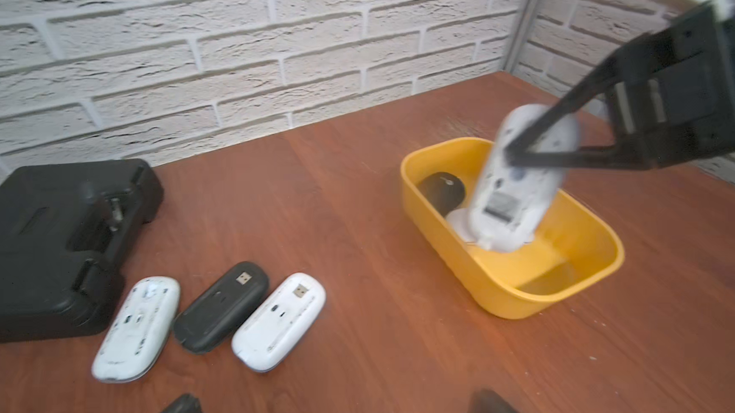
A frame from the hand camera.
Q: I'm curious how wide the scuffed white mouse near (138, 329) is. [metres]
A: 0.059 m
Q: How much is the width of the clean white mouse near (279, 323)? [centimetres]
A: 5.4 cm
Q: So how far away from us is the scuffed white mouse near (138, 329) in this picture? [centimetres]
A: 29.5 cm
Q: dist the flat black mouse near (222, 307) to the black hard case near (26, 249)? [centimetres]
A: 22.4 cm
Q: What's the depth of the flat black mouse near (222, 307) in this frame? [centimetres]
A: 30.7 cm
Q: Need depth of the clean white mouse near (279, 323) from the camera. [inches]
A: 11.7 in
